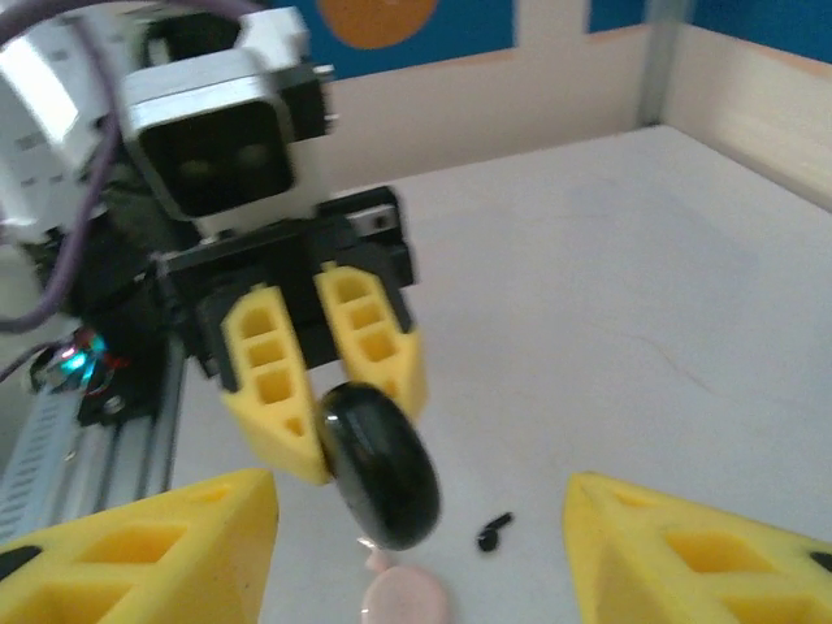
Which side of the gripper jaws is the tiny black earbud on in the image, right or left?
Right
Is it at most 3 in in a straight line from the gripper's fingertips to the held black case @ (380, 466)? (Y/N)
Y
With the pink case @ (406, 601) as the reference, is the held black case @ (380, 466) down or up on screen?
Up
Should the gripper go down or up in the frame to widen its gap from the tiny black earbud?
Up
